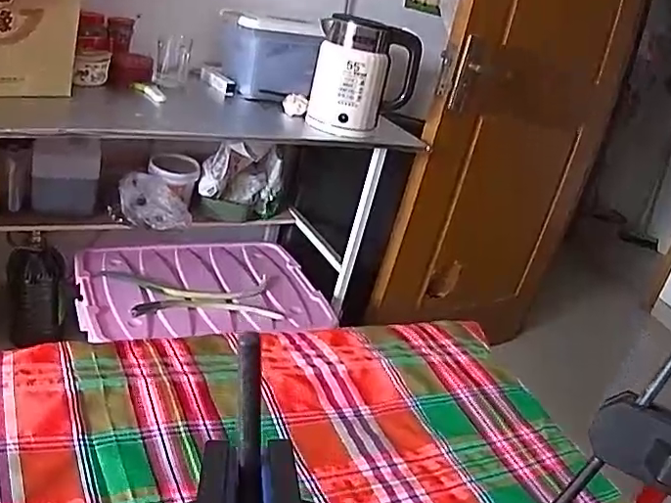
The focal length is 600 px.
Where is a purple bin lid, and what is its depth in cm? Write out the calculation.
Position in the image: (201, 287)
Opposite edges: (81, 294), (308, 282)
Size in pixels = sqrt((308 - 81)**2 + (294 - 282)**2) = 227 px
Physical size ~ 53.2 cm
Distance from the camera = focal length * physical size / size in pixels = 600 * 53.2 / 227 = 140.6 cm
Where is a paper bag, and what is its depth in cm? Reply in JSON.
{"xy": [0, 20], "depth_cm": 96.3}
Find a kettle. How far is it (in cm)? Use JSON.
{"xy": [356, 76], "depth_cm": 111.2}
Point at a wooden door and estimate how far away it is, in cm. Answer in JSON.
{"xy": [544, 9], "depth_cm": 120.4}
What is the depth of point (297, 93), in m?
1.322
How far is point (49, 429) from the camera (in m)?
0.428
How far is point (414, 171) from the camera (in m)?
1.329
